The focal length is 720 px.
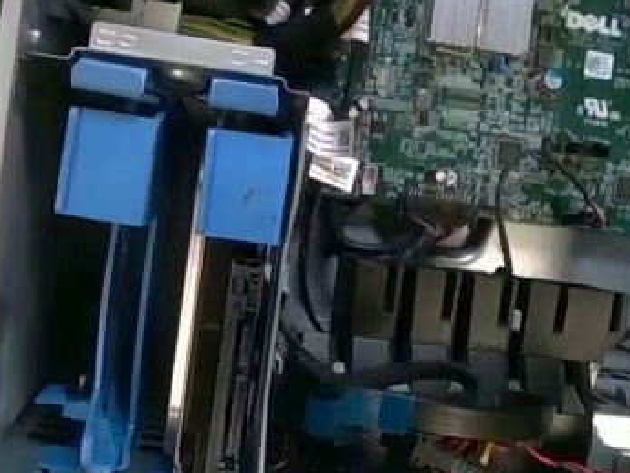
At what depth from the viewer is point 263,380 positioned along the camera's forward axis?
0.605 feet

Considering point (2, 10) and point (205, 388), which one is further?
point (205, 388)

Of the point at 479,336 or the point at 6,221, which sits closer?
the point at 6,221

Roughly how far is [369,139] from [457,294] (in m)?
0.095

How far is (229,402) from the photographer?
0.604 feet

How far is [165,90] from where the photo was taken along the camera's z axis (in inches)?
7.13

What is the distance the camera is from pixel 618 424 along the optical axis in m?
0.257

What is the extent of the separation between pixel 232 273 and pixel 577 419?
14.1 cm

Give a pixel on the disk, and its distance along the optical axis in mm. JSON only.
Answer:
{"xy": [225, 380], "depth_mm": 184}

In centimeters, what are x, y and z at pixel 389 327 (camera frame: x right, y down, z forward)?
(2.5, 3.1, 24.8)

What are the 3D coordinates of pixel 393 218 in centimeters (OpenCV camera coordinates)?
(3.4, -0.8, 31.9)

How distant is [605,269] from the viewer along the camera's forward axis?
1.139 feet

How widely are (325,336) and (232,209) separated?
0.089 m

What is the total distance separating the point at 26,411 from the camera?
209 mm

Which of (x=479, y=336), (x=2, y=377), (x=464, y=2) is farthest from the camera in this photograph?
(x=464, y=2)

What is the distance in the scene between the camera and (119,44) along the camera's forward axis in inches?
6.66

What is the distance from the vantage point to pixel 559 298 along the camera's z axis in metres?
0.257
